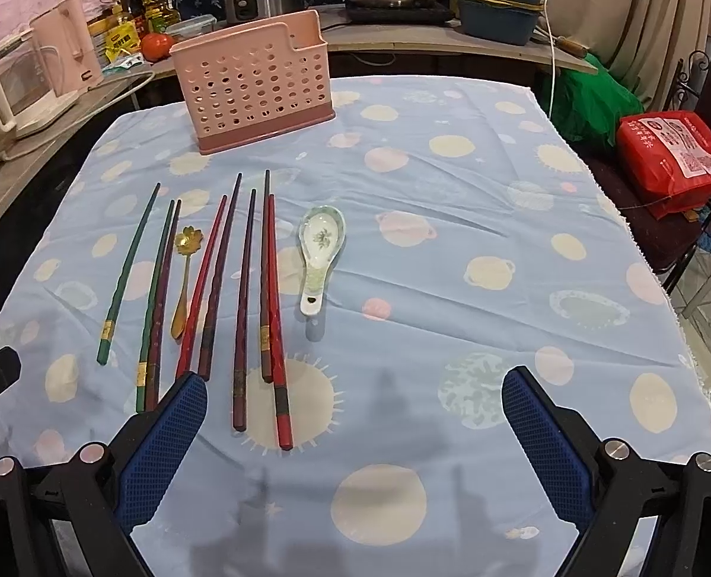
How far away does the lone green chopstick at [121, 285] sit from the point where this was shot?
About 11.3 in
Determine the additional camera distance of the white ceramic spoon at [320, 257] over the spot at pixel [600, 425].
About 3.9 in
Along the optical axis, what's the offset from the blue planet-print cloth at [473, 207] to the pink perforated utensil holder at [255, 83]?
About 2.3 in
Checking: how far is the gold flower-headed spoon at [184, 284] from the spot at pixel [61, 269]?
About 7.1 in
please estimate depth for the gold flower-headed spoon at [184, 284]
About 11.3 in
